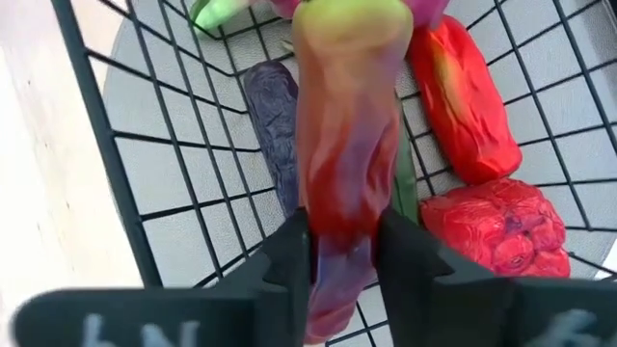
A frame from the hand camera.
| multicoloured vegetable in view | Yes |
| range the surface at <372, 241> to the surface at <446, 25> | 16.0cm |
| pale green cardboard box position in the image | No pale green cardboard box visible |
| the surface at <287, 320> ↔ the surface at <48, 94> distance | 26.4cm |
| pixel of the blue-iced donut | Not in the image |
